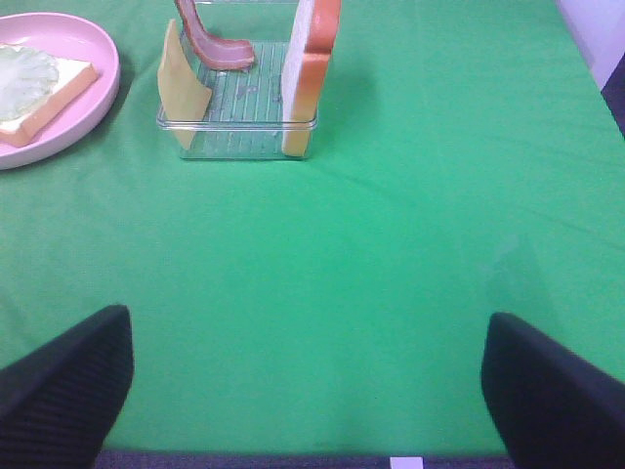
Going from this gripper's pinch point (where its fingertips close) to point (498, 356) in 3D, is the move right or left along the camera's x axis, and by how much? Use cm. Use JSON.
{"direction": "right", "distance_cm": 4.3}

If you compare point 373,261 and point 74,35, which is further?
point 74,35

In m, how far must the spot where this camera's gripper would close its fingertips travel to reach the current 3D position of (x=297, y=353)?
0.22

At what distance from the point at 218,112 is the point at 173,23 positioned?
8.4 cm

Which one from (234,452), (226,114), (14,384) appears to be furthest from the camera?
(226,114)

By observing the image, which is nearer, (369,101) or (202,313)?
(202,313)

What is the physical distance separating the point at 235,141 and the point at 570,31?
0.42 metres

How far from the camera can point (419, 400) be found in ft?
1.04

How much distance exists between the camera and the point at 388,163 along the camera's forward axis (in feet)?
1.41

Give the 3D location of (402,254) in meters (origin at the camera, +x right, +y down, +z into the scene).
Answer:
(0.070, 0.029, 0.377)

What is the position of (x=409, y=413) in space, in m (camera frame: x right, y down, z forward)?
(0.062, 0.125, 0.312)

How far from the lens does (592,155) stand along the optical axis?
433mm

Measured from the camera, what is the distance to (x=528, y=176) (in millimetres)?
420

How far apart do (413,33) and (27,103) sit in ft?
1.28

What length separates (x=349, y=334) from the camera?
1.119 ft

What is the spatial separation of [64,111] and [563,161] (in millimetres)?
457

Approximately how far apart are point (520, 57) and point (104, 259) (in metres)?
0.45

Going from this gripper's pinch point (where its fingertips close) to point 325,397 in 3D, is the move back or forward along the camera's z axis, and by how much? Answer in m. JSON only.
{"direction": "forward", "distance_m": 0.198}

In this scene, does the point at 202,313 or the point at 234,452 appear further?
the point at 202,313

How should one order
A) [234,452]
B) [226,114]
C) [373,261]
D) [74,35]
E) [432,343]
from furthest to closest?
[74,35] → [226,114] → [373,261] → [432,343] → [234,452]

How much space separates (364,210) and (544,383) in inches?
12.09

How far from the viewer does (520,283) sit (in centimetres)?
36.2

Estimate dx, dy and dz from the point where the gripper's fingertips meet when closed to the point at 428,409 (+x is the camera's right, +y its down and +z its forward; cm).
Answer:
(7.3, 9.2, 19.3)

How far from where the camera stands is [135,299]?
1.173ft

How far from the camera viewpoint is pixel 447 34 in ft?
1.76

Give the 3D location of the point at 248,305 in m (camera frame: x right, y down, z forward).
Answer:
(-0.046, 0.064, 0.354)

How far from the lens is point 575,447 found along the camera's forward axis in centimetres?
8.6
